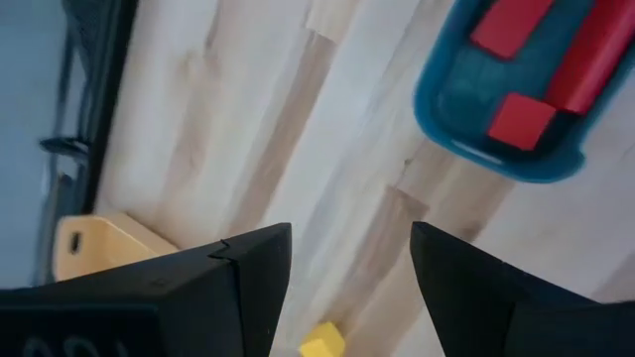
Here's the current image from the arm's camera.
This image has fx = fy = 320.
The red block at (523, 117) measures 3.0 centimeters across.
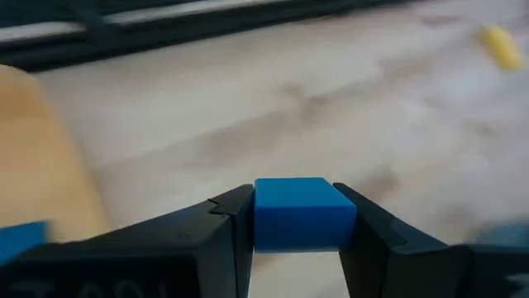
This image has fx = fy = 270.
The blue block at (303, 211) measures 3.0 centimeters across.
